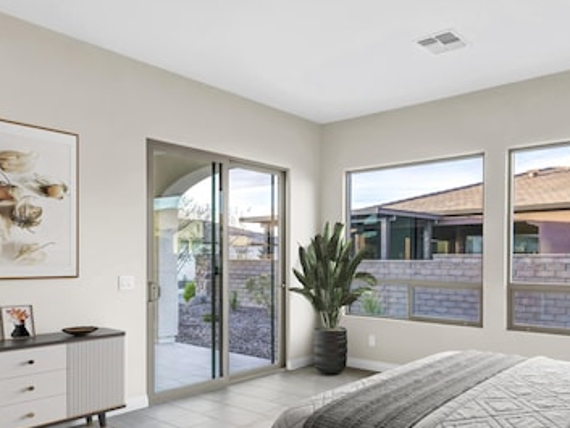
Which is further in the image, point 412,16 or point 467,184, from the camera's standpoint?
point 467,184

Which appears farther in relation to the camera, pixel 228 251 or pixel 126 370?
pixel 228 251

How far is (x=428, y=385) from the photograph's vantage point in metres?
2.66

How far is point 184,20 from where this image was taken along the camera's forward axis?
3.67 metres

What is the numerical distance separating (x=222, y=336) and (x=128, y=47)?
2634mm

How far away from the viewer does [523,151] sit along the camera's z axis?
442 cm

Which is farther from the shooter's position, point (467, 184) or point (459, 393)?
point (467, 184)

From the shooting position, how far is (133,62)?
443 cm

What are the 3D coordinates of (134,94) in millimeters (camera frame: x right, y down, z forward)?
(-1190, -959, 4420)

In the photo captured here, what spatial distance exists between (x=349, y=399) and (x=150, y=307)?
2.42 m

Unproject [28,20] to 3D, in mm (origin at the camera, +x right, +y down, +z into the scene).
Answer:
(-1712, -1303, 3850)

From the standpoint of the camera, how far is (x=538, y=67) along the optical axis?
4.04 meters

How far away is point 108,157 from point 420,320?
3.32 meters

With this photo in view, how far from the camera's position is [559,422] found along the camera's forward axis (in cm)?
198

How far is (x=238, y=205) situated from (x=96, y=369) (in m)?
2.15

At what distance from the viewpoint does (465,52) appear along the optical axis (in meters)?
3.87

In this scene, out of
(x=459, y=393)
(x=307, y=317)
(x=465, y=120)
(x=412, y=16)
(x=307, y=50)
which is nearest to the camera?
(x=459, y=393)

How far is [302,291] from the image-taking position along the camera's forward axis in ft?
17.7

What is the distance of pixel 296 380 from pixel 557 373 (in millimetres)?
2848

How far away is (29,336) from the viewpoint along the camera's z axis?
11.8 feet

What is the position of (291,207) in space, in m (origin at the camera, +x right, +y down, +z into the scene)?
(0.10, -0.06, 5.70)

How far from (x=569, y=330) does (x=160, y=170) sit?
12.6 ft

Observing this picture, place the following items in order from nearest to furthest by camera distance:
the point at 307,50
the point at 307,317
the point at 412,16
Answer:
1. the point at 412,16
2. the point at 307,50
3. the point at 307,317
